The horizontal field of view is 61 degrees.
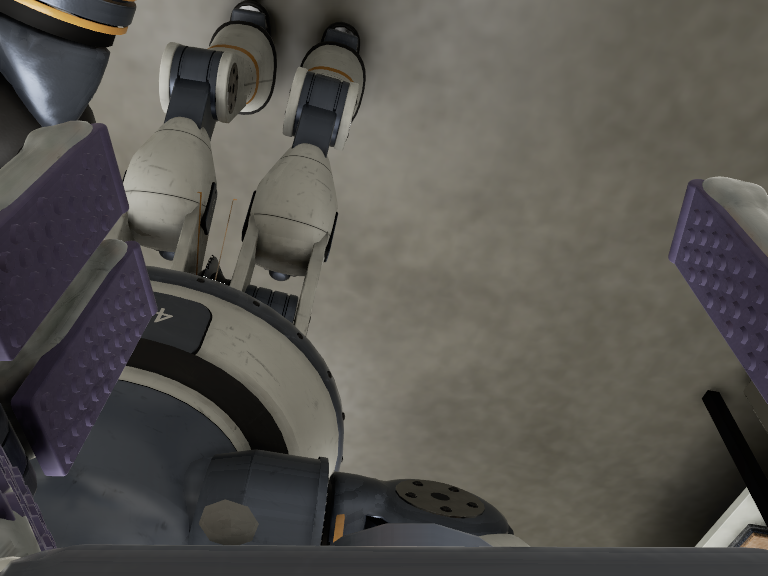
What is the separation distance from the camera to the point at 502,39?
1227mm

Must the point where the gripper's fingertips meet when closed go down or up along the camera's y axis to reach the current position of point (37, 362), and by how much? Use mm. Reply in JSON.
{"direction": "down", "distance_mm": 24}

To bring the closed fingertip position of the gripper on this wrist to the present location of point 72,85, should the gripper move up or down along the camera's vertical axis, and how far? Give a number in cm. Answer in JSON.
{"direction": "up", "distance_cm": 6.8}

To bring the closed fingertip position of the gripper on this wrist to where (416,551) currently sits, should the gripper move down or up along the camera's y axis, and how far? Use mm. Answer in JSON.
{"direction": "down", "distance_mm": 21}

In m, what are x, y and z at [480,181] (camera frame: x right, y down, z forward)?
(0.205, -0.227, 1.400)

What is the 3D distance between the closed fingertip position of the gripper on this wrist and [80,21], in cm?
18.8

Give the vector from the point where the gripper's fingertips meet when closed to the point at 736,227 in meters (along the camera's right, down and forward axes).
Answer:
(0.057, 0.001, -0.019)

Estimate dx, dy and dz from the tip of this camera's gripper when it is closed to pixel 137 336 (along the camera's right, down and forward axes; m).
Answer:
(-0.056, 0.022, 0.007)

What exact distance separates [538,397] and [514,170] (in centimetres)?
68.2

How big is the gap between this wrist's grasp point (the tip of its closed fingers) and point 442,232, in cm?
135.4

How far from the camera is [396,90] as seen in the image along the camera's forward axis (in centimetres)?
128.8

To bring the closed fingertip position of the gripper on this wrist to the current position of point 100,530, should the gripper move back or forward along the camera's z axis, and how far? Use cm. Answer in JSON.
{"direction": "forward", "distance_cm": 20.1}

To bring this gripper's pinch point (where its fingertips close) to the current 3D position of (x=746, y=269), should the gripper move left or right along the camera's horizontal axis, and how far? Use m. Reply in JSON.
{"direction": "right", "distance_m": 0.055}

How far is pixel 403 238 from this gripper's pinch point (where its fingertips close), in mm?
1359

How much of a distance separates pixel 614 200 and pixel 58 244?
143.4 cm

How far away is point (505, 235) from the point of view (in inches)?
58.13

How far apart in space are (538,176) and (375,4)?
483 millimetres

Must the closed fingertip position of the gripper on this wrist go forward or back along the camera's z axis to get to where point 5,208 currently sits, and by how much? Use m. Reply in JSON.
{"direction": "back", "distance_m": 0.035}

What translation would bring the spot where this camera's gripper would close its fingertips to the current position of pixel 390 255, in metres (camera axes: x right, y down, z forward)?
(0.011, -0.063, 1.382)

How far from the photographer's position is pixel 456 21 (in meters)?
1.210
